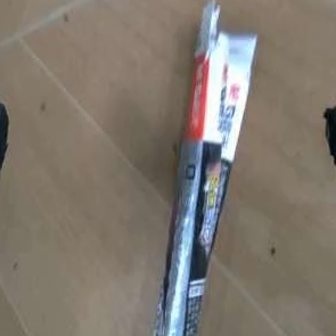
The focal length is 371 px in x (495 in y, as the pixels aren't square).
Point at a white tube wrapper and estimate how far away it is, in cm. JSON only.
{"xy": [204, 181], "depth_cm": 22.4}
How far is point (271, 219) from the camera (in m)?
0.227
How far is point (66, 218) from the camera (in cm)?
30.6
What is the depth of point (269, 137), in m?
0.232
